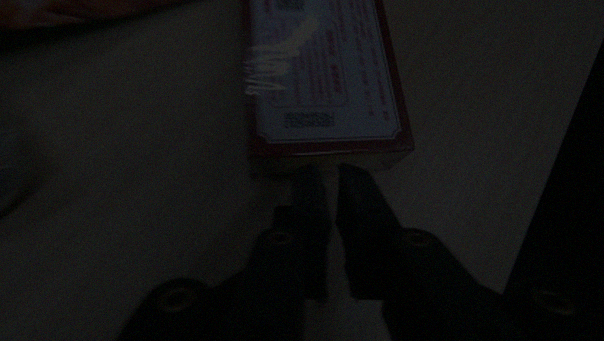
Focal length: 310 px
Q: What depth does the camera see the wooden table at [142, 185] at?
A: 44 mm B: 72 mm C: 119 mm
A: C
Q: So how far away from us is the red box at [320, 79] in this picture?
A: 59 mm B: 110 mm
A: B
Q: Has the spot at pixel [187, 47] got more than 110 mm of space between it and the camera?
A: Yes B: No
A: A
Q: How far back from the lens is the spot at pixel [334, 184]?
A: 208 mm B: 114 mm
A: B
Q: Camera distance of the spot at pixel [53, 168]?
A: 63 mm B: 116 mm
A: B
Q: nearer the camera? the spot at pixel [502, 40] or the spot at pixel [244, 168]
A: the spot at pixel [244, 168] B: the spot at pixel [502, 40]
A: A
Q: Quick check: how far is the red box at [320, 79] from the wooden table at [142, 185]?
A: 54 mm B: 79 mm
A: B
